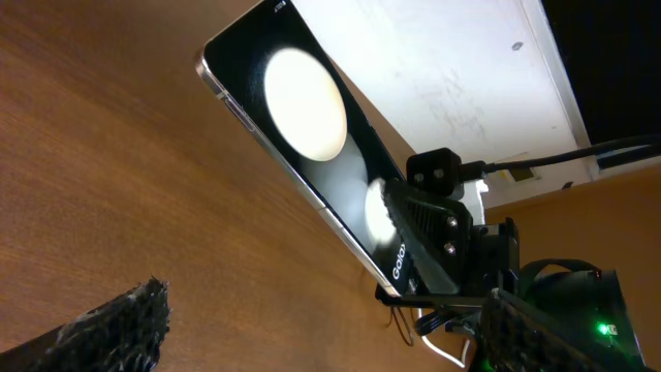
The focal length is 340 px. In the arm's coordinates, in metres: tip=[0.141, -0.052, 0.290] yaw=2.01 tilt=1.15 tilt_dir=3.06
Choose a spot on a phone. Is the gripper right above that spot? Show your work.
Phone: pixel (266, 71)
Going straight down, the gripper lands at: (53, 332)
Error right in the picture ~ -0.015 m, after correcting for the viewing angle (in raw pixels, the point is right of the landing spot)
Error up in the picture ~ 0.092 m
Picture right, in the arm's axes = (cos(yaw), sin(yaw)) = (cos(2.01), sin(2.01)) = (-0.425, 0.905)
Picture up, in the arm's axes = (-sin(yaw), cos(yaw)) = (-0.905, -0.425)
Move = error right * picture right + error up * picture up = -0.015 * (-0.425, 0.905) + 0.092 * (-0.905, -0.425) = (-0.077, -0.053) m
Target = tip + move = (0.141, -0.052) + (-0.077, -0.053) = (0.064, -0.105) m
Length of the move = sqrt((-0.077)**2 + (-0.053)**2) = 0.093 m
Lined up (within 0.02 m)? 0.093 >= 0.02, so no
